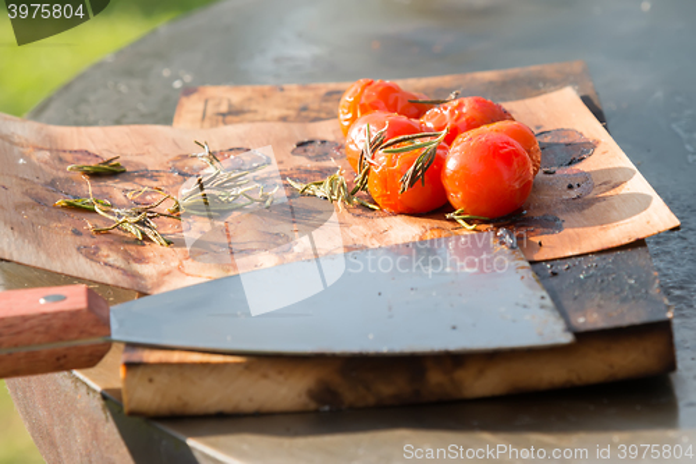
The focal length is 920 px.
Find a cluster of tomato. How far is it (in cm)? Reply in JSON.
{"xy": [453, 165], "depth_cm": 42.8}
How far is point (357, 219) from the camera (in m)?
0.455
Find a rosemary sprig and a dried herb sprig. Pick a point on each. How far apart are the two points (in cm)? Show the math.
Rosemary sprig: pixel (223, 188), depth ≈ 47.8 cm
Dried herb sprig: pixel (127, 215), depth ≈ 45.3 cm
Gap across the image ≈ 4.6 cm
Depth gap = 47.8 - 45.3 = 2.5 cm
Distance = √(gap across the image² + depth gap²) = √(4.6² + 2.5²) = 5.2 cm
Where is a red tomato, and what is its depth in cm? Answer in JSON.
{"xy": [464, 116], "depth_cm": 46.7}
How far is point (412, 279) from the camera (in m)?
0.399
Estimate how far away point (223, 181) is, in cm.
47.5
